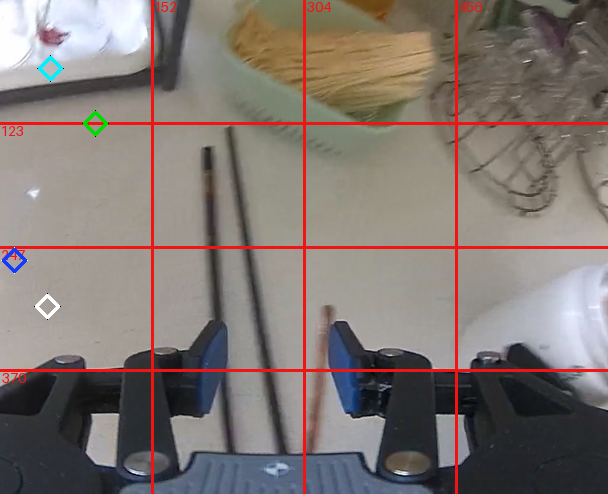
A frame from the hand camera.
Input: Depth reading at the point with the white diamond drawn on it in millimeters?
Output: About 219 millimetres
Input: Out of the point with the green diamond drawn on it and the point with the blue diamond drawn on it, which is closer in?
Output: The point with the blue diamond drawn on it
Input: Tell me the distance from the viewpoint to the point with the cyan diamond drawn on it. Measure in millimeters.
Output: About 259 millimetres
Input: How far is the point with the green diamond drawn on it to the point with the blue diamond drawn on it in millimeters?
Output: About 114 millimetres
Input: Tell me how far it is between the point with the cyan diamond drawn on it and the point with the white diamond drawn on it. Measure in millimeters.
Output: About 170 millimetres
